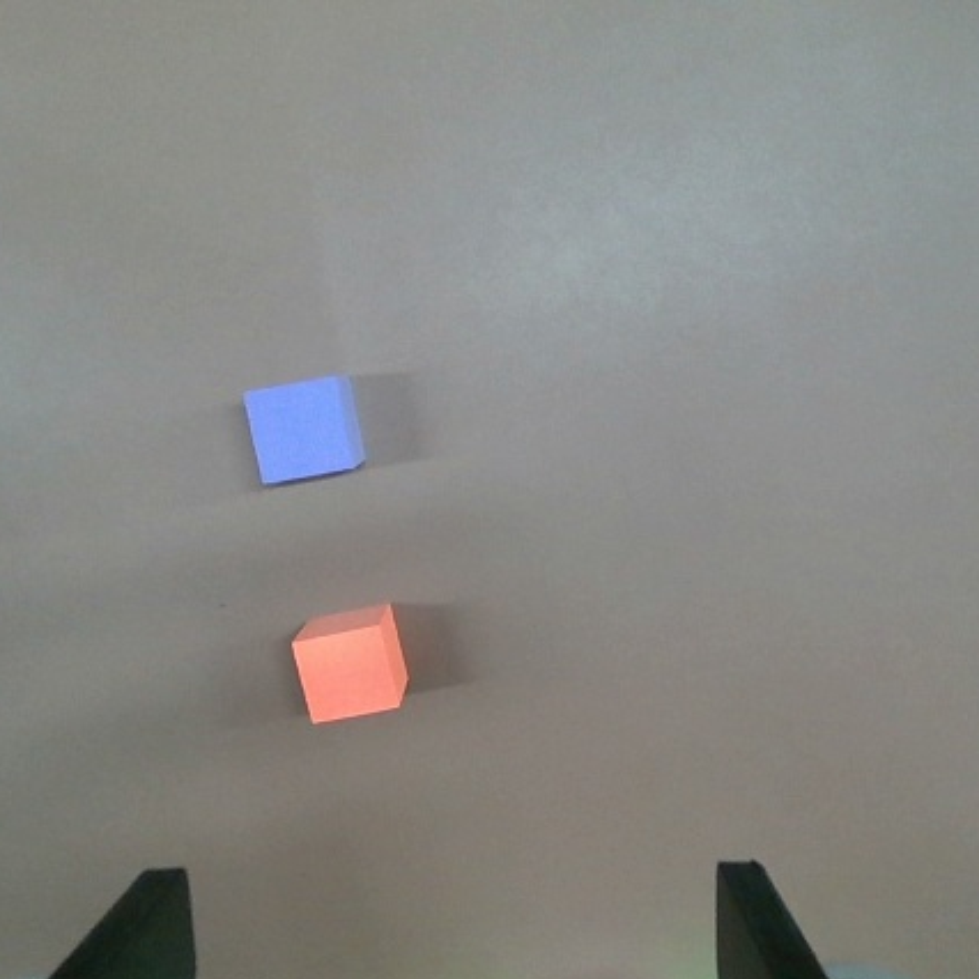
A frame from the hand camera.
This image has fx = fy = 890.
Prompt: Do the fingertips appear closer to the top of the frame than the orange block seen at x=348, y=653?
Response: no

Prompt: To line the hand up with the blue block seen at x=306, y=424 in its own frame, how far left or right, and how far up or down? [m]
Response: left 0.117 m / up 0.096 m

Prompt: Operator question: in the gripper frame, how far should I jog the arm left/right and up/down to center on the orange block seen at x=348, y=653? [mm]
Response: left 97 mm / down 58 mm

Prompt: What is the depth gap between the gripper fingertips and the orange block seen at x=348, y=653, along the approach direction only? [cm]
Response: approximately 43.5 cm

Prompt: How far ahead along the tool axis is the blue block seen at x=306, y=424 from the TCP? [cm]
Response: approximately 41.8 cm

